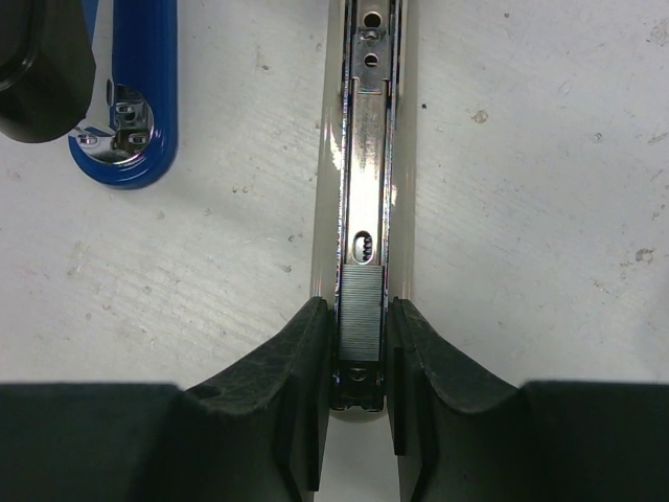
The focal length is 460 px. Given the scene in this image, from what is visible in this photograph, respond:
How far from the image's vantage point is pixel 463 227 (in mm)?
162

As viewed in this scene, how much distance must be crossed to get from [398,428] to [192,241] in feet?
0.332

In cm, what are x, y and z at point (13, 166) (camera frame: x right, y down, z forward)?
(-11.9, -3.1, 17.6)

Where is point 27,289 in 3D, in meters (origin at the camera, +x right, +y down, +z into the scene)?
(-0.113, 0.014, 0.175)

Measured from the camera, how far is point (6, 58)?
105 mm

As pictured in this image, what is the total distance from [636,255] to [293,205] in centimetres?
12.6

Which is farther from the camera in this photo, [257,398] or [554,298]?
[554,298]

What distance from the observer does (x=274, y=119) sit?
0.552 feet

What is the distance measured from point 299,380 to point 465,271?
0.313 feet

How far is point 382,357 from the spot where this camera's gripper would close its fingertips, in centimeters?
1.9

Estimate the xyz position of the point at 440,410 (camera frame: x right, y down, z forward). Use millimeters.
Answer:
(14, 21, 59)

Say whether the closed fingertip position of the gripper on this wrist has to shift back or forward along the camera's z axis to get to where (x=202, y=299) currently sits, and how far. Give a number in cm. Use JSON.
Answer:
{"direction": "forward", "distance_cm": 2.0}

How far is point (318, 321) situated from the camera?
0.394 ft

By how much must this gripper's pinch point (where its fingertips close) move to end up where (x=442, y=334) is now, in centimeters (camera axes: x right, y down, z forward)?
(3.1, 1.2, 1.3)

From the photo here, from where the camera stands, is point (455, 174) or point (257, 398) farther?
point (455, 174)

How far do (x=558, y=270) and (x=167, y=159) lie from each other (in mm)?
147

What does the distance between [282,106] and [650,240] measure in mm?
143

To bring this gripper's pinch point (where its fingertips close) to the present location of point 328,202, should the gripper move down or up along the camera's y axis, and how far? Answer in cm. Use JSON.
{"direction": "up", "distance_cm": 3.6}

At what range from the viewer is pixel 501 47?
0.161 m

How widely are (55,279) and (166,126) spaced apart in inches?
2.77

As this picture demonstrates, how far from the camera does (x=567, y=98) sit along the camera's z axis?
159mm

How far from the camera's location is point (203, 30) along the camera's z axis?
0.171 m

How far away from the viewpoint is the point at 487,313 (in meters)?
0.160

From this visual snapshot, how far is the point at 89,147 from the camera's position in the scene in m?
0.159
